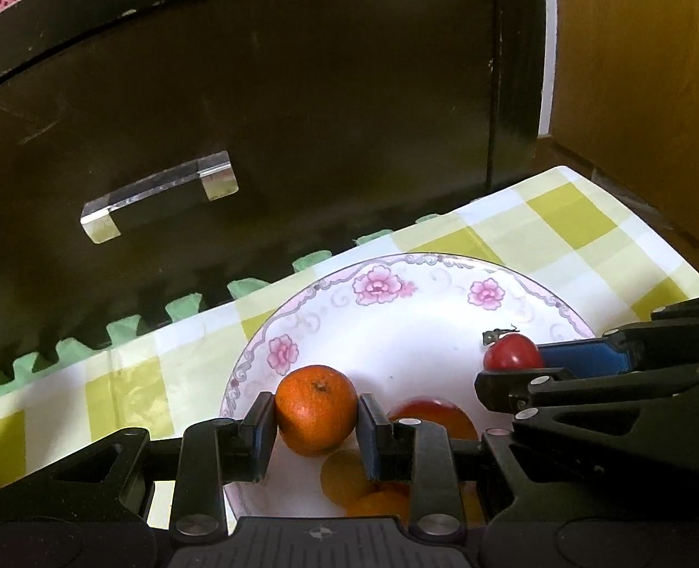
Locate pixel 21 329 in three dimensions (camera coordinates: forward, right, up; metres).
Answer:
(0.225, -0.236, -0.029)

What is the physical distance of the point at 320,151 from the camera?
0.790 ft

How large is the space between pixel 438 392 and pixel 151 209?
181 millimetres

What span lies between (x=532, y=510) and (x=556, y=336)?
15.2 centimetres

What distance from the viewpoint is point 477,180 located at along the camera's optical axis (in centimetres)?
30.0

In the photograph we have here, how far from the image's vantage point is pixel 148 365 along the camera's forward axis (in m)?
0.228

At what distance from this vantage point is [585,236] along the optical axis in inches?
10.57

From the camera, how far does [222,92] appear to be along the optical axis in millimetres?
195

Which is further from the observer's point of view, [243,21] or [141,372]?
[141,372]

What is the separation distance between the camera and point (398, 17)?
0.200 m

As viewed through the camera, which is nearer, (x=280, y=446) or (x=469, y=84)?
(x=280, y=446)

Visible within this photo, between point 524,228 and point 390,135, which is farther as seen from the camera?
point 524,228

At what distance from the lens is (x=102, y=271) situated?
9.06 inches

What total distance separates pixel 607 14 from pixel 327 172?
2.296ft

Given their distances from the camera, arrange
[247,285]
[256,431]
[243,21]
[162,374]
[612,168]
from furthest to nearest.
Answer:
[612,168] → [247,285] → [162,374] → [243,21] → [256,431]

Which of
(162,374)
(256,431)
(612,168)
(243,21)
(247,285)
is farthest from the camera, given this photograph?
(612,168)

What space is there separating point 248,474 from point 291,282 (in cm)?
17.4

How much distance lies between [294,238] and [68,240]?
14.9cm

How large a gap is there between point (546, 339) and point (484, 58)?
0.600 ft

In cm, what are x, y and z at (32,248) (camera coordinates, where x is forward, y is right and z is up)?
(19.8, -19.6, 2.6)

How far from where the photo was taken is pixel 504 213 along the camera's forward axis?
0.290 m

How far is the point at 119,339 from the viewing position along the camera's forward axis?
0.801ft

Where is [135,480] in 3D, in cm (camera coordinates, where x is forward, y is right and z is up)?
(7.3, -4.7, -4.3)
